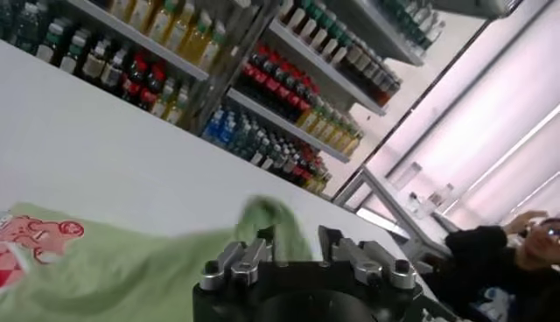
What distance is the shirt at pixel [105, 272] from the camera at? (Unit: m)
About 0.245 m from the camera.
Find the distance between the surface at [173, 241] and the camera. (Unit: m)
It's 0.323 m away.
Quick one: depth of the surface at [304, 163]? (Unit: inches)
Depth: 67.3 in.
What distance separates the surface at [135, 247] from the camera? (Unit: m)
0.284 m, roughly.
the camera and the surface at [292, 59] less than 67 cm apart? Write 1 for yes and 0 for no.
0
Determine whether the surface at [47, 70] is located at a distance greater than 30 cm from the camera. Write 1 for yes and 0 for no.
1
